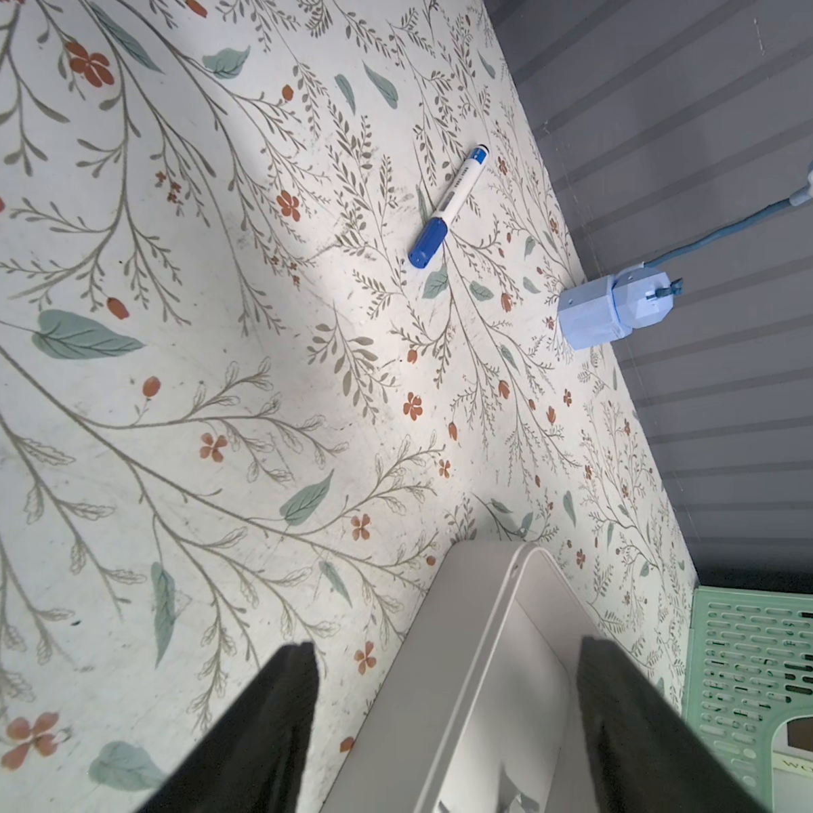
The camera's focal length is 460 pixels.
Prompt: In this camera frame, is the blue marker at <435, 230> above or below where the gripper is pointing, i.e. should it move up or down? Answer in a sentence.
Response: Camera frame says up.

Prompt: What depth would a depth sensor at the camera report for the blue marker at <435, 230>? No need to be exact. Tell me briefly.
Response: About 12 inches from the camera.

